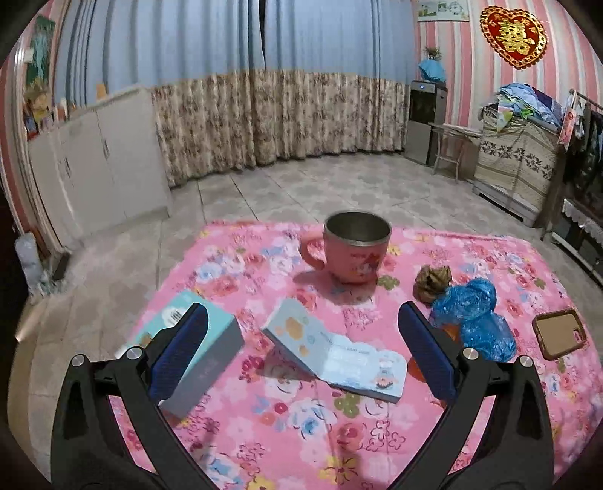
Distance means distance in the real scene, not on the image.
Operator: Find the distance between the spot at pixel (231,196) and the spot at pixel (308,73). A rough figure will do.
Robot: 143 cm
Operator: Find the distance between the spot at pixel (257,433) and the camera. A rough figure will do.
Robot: 14 cm
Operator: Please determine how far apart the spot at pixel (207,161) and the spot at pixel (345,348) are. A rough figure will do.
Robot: 211 cm
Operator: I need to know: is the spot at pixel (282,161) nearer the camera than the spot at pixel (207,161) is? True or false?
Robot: false
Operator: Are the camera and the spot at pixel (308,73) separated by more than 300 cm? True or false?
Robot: false
